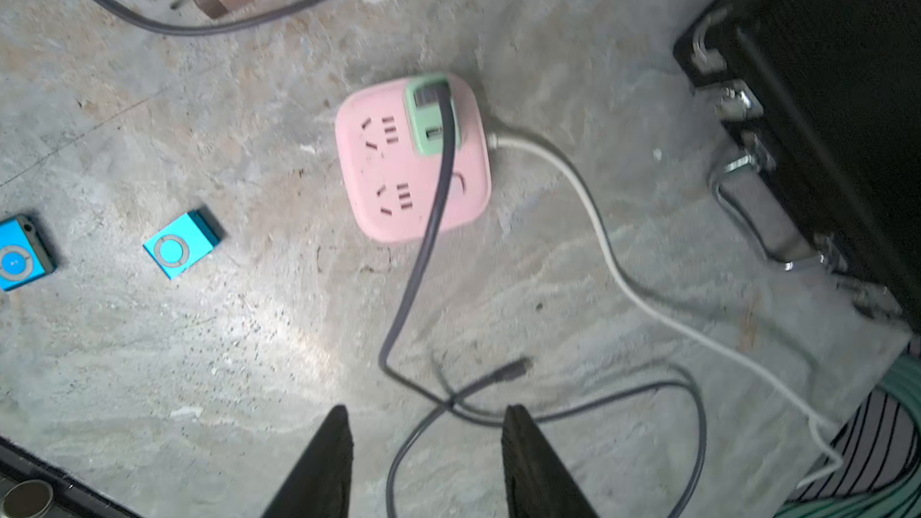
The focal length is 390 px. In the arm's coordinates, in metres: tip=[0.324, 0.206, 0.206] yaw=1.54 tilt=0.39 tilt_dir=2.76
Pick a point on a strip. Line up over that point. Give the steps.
Strip: pixel (354, 172)
Going straight down, the gripper lands at: (384, 252)
Offset right in the picture ≈ -0.022 m
Offset up in the picture ≈ 0.056 m
Picture right, in the arm's axes = (cos(yaw), sin(yaw)) = (cos(1.54), sin(1.54)) = (0.031, 1.000)
Picture up, in the arm's axes = (-sin(yaw), cos(yaw)) = (-1.000, 0.031)
Move = offset right * picture right + offset up * picture up = -0.022 * (0.031, 1.000) + 0.056 * (-1.000, 0.031) = (-0.057, -0.020) m
New position = tip + move = (0.324, 0.206) + (-0.057, -0.020) = (0.267, 0.186) m
Distance to move = sqrt((-0.057)^2 + (-0.020)^2) = 0.060 m
Already lined up (within 0.02 m)? 0.060 >= 0.02, so no
